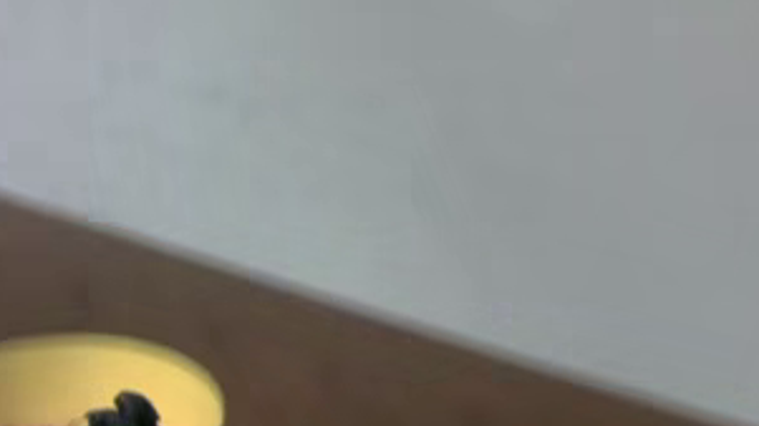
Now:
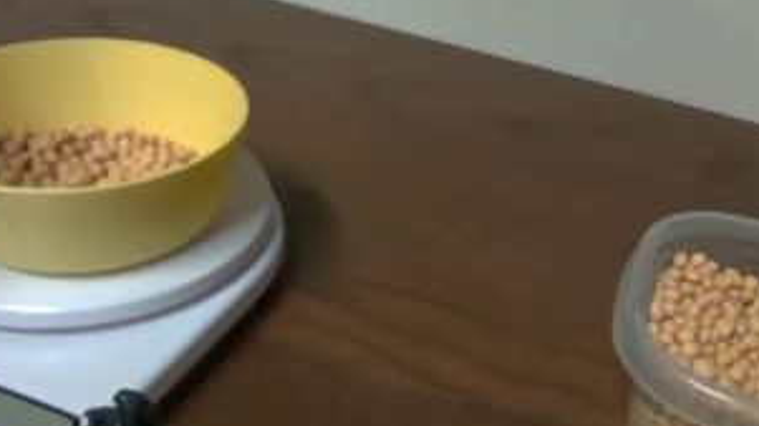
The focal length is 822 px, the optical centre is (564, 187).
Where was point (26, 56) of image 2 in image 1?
[18, 360]
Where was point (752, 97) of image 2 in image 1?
[698, 389]
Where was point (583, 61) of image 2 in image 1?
[540, 350]
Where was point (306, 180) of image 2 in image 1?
out of view
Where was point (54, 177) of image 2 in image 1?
out of view
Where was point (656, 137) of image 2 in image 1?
out of view
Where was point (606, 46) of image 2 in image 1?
[561, 337]
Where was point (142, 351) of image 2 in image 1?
out of view
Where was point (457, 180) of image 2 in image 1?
out of view
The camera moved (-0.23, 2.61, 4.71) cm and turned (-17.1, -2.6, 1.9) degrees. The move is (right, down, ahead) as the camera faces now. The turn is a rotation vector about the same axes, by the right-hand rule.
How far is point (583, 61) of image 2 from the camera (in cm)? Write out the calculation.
Same point in image 1: (540, 350)
Lens distortion: small
With the camera's turn undone = (540, 350) rotated by (17.1, 2.6, -1.9) degrees = (579, 102)
Disparity in y = 102 − 61 = 41 px
Pixels from centre = 102 − 187 = -85 px
Depth = (focal length × move down − pixels from centre × move ahead) / disparity = (822 × 2.61 − (-85) × 4.71) / 41 = (2145.42 − (-400.35)) / 41 = 2545.77 / 41 = 62.1 cm
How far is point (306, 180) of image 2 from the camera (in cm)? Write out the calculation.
Same point in image 1: out of view, so can't triangulate
Depth ≈ 45.0 cm
